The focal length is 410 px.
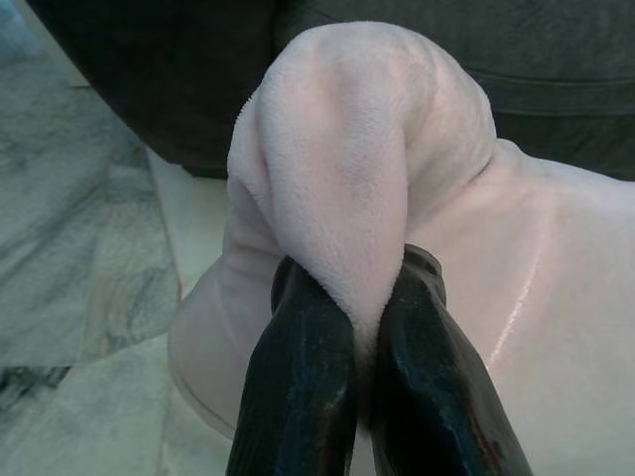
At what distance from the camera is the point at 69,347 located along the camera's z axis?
0.65 m

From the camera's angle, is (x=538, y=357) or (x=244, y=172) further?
(x=538, y=357)

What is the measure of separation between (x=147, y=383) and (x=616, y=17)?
76.8 centimetres

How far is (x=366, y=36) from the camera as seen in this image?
0.262 ft

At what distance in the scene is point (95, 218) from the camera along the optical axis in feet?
2.42

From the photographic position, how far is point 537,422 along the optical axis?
9.5 cm

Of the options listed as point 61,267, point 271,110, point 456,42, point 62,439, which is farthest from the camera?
point 61,267

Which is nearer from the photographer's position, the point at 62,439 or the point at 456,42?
the point at 456,42

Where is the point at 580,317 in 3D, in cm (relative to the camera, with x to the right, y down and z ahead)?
(7.0, 2.2, 10.5)

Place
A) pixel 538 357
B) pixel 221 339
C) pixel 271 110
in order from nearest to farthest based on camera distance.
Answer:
pixel 271 110 → pixel 538 357 → pixel 221 339

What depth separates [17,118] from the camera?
82.0 centimetres

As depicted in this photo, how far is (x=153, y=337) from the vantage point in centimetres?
66.6

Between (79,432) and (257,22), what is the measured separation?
631 millimetres

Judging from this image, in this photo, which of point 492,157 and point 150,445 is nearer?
point 492,157

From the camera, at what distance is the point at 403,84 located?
7.7 cm

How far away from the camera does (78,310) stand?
0.67 metres

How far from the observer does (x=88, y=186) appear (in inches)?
30.22

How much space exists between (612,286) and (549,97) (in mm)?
398

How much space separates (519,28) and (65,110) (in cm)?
85.2

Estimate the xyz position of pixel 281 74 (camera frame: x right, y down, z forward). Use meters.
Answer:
(-0.007, -0.030, 0.075)

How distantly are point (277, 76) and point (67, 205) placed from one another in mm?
810

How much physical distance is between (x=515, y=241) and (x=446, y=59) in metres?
0.05

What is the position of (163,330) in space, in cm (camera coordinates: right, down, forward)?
(-25.8, 16.0, 67.2)
